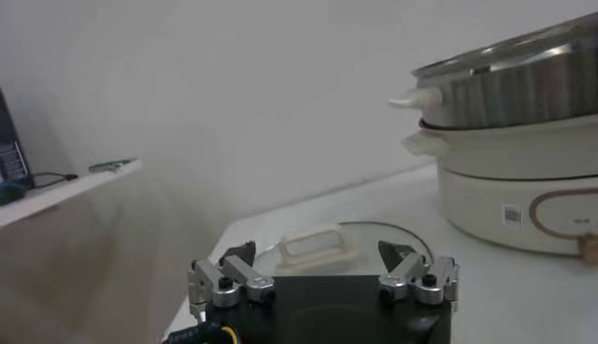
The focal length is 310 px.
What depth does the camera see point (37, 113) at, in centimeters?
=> About 72.5 cm.
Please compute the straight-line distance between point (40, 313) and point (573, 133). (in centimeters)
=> About 123.8 cm.
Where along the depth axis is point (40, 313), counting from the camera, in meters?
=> About 0.873 m.
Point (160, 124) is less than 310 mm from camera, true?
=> No.
